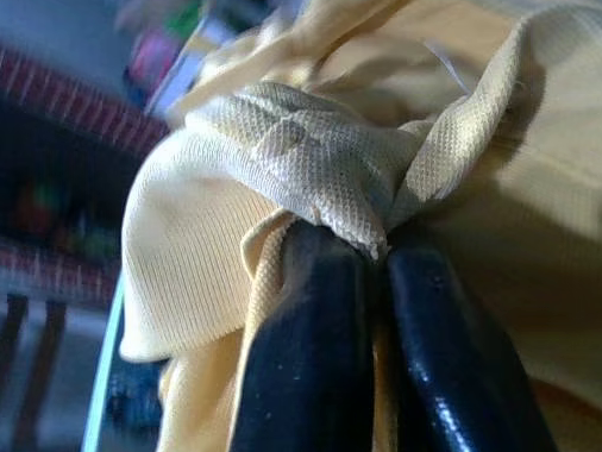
Tell me the distance from the viewpoint to the spot at pixel 248,148. Measure in inches. Format: JSON
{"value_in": 3.5}

Please compute the straight-line distance between the yellow garment @ 307,150 and the spot at pixel 502,337. Measure in inches. Format: JSON
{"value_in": 1.7}

camera to the yellow garment @ 307,150 distance pls
Measure in inches. Format: JSON
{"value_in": 3.3}

From the camera, how far is the spot at pixel 478,227 (inches)? Format: JSON
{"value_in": 3.7}

Find the distance between the spot at pixel 502,337 and the camera. Measure in inches. Format: JSON
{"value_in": 2.5}

Can you tell how far the spot at pixel 528,224 is from the camera (inches)? Format: JSON
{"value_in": 3.6}

depth of the spot at pixel 325,339
Measure in inches. Format: JSON
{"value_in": 2.4}

What depth does the camera see the spot at pixel 294,251 at (inches)? Format: JSON
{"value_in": 3.1}

